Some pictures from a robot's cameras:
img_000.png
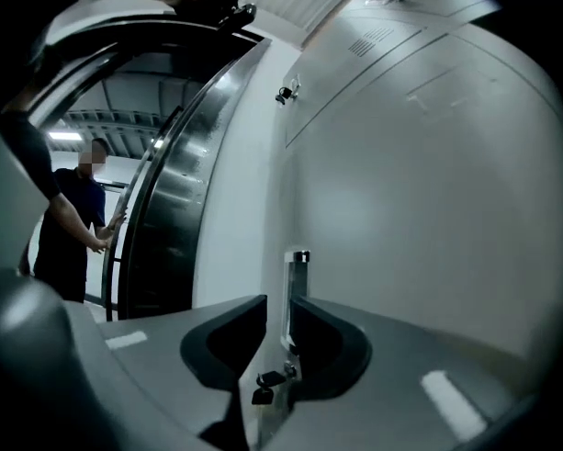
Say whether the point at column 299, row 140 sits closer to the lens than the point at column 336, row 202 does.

no

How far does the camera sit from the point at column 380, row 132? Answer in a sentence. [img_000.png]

The distance from the camera to the point at column 380, row 132 is 11.5cm.

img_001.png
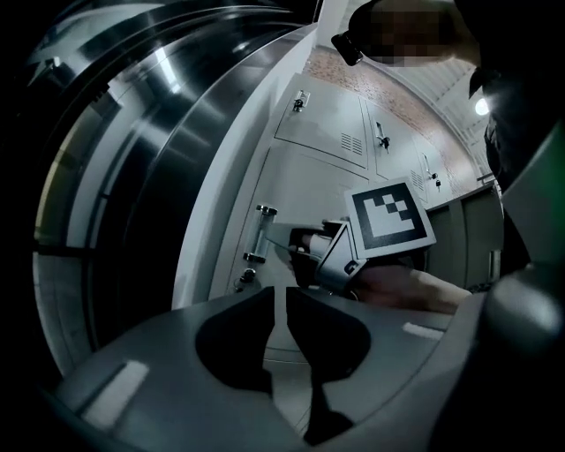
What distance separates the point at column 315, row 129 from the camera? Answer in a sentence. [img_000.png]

The camera depth at the point at column 315, row 129 is 18.6cm.

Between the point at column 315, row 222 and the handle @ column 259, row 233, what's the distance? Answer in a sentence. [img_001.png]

The vector from the point at column 315, row 222 to the handle @ column 259, row 233 has a length of 12.2cm.

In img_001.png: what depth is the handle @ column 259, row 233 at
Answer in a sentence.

Looking through the camera, the handle @ column 259, row 233 is about 25.9cm away.

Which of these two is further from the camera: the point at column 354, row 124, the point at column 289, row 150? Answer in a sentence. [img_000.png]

Comparing how far the point at column 354, row 124 and the point at column 289, row 150 are from the camera, the farther is the point at column 289, row 150.

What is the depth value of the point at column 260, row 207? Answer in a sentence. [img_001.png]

From where the picture was taken, the point at column 260, row 207 is about 26.7cm away.

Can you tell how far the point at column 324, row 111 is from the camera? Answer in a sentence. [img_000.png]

The camera's distance to the point at column 324, row 111 comes out to 17.1cm.

